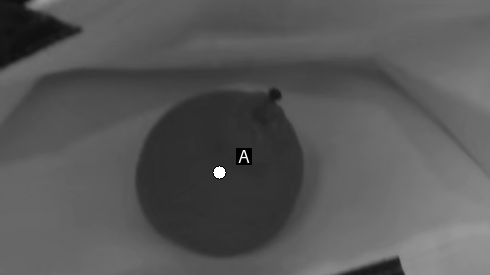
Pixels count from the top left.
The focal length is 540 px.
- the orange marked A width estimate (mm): 85
